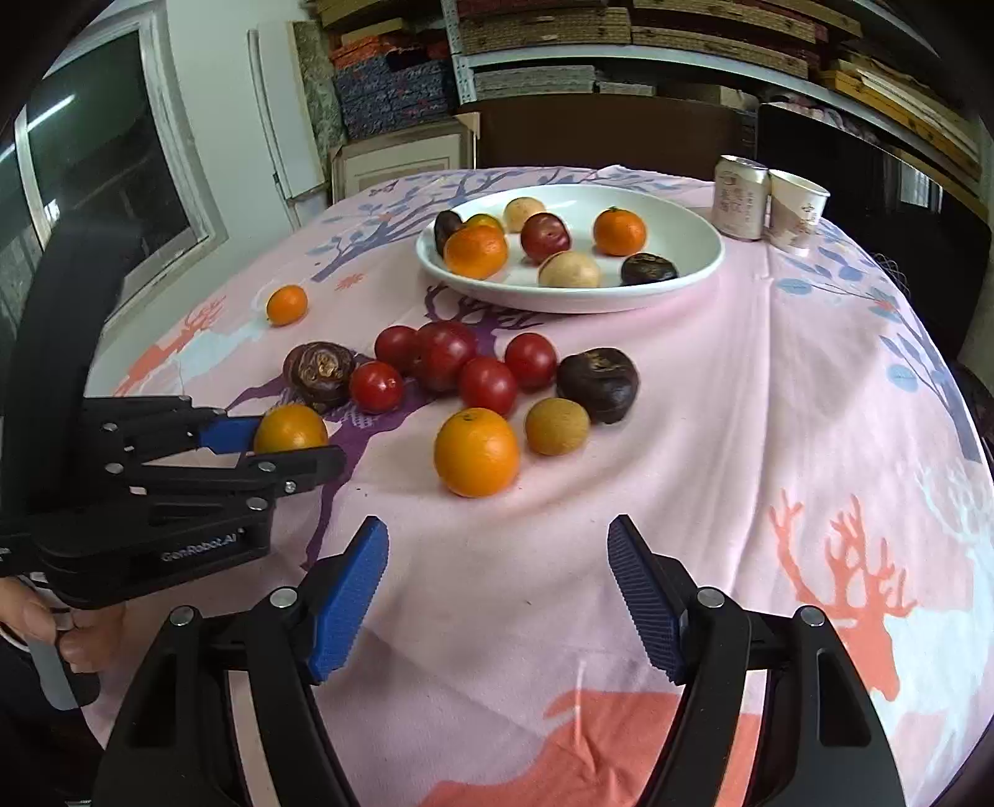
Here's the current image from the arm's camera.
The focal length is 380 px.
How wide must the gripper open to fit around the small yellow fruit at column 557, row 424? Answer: 29 millimeters
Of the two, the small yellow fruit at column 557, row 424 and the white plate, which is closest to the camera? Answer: The small yellow fruit
